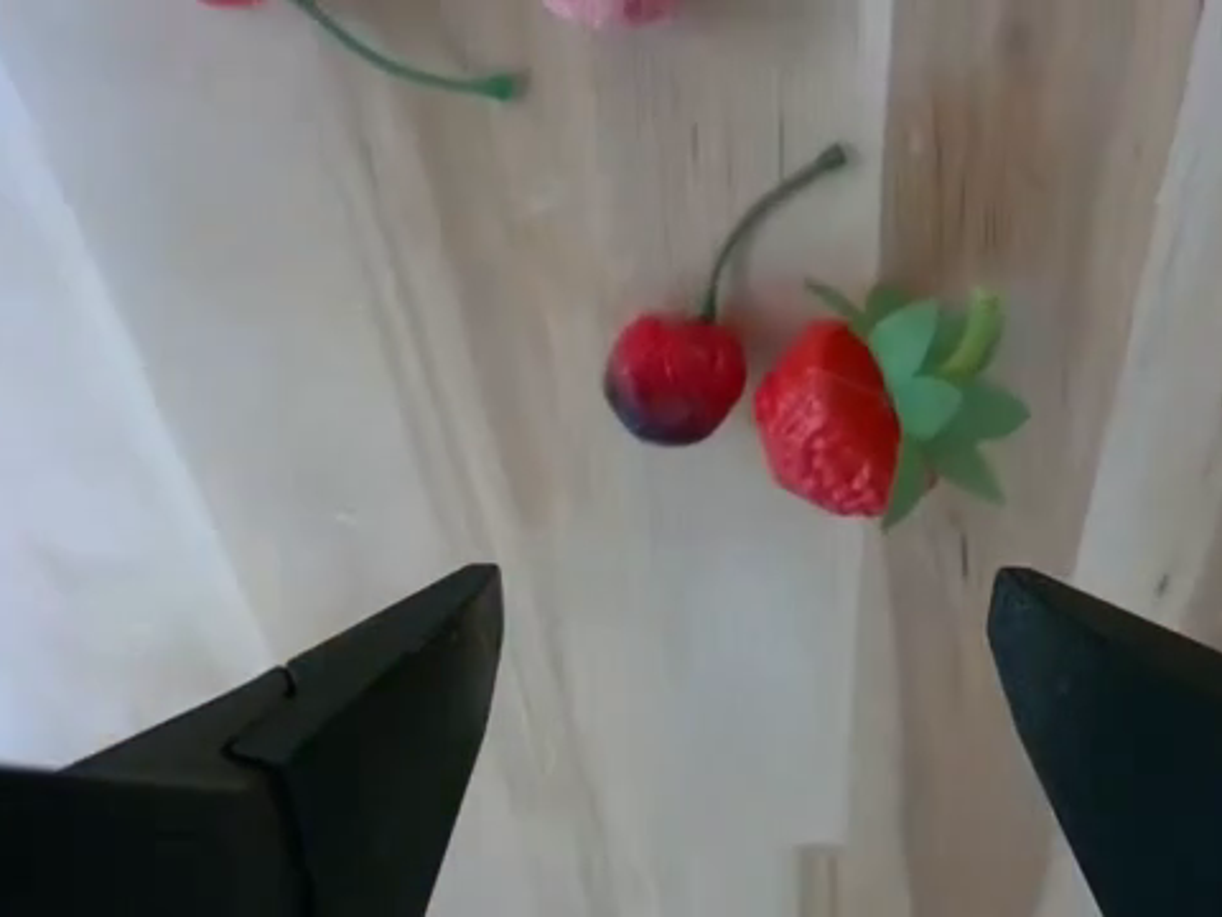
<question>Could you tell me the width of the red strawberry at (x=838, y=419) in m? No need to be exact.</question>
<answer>0.02 m</answer>
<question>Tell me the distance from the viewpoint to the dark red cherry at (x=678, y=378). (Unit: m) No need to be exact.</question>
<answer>0.13 m</answer>
